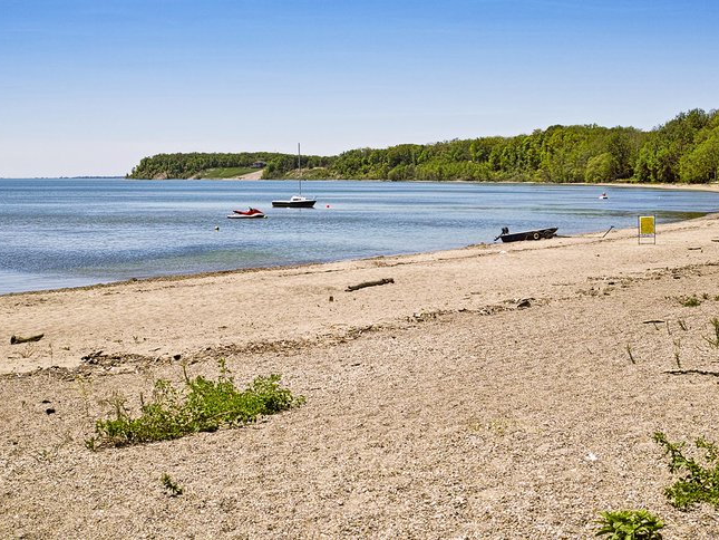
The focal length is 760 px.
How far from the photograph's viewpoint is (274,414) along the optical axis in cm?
915

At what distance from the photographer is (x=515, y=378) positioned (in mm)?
10129

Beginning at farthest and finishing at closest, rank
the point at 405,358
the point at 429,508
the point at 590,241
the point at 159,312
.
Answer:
the point at 590,241
the point at 159,312
the point at 405,358
the point at 429,508

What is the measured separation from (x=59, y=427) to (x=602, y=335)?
28.0ft

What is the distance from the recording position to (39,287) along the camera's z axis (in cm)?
2692

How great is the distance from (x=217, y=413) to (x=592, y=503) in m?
4.62

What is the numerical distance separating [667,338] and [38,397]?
9523mm

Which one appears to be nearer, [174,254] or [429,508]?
[429,508]

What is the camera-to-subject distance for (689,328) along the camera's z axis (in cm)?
1280

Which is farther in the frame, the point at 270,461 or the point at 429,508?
the point at 270,461

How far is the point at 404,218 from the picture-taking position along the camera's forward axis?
2733 inches

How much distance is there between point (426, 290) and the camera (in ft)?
67.7

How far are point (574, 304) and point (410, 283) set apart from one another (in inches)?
250

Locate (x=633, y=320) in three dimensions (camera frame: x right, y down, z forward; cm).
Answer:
(508, 94, 1395)

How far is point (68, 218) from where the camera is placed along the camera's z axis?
76.3 meters

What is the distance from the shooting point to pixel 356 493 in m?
6.60

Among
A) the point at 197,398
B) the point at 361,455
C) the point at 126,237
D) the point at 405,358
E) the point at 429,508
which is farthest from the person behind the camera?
the point at 126,237

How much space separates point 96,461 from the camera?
7.78 m

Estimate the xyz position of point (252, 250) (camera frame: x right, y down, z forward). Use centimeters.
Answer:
(-565, -103, 4019)

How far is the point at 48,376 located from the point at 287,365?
371 cm

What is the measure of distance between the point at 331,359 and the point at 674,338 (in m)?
5.50

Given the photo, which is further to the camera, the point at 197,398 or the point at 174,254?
the point at 174,254

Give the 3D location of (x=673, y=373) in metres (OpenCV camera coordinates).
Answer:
(4.12, 1.35, 9.86)
